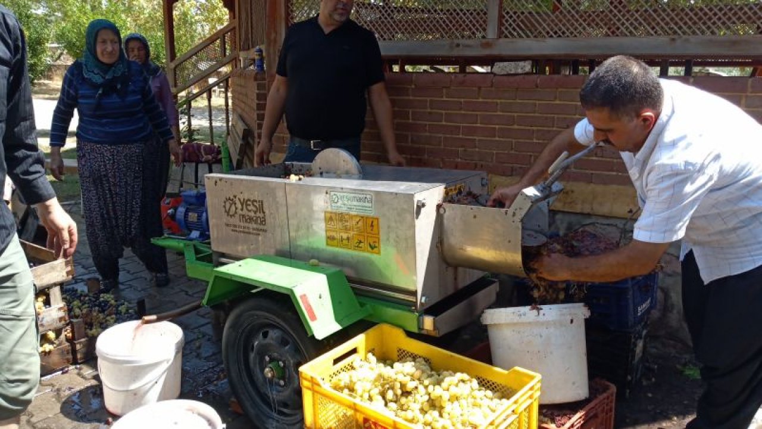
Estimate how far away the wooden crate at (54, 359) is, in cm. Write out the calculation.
Opposite edges: (40, 366), (71, 353)
True span: about 22.9 cm
Apparent span = sqrt((71 - 40)^2 + (366 - 353)^2) = 34 px
Focal length: about 620 px
Depth = focal length * true span / apparent span = 620 * 22.9 / 34 = 417.6 cm
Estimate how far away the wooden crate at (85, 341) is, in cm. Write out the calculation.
Opposite edges: (81, 319), (83, 363)
True span: about 30.2 cm
Apparent span = sqrt((83 - 81)^2 + (363 - 319)^2) = 44 px
Depth = focal length * true span / apparent span = 620 * 30.2 / 44 = 425.5 cm
